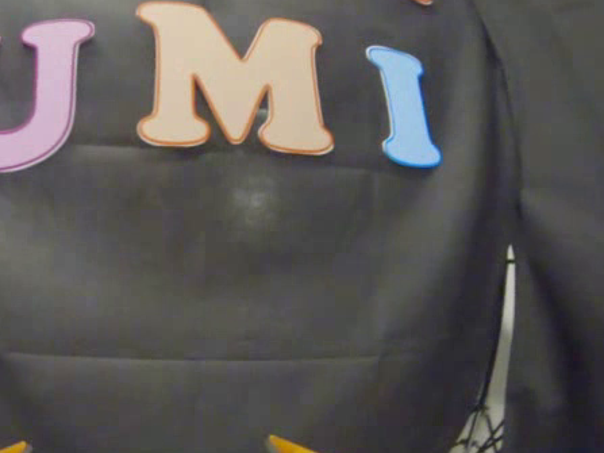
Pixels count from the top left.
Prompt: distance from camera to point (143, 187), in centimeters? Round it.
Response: 66cm

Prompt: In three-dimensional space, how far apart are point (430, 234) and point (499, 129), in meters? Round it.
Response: 0.44m

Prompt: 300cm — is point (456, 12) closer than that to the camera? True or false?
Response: true

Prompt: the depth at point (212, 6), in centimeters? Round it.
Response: 74cm

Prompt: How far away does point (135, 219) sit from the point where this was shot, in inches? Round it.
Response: 26in

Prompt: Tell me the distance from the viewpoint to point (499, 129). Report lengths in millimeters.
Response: 1039mm

